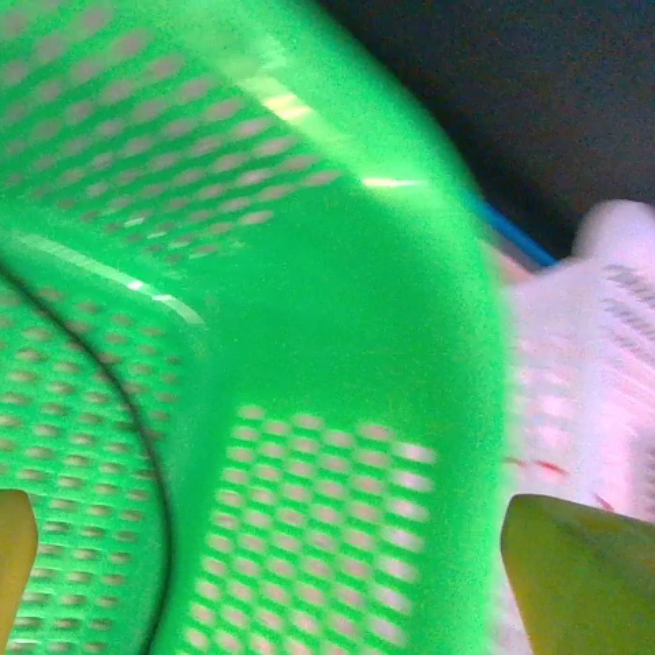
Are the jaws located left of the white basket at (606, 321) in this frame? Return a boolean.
True
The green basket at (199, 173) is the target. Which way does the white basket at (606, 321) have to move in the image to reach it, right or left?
Left.
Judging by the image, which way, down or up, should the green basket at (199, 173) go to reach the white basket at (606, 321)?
Down.
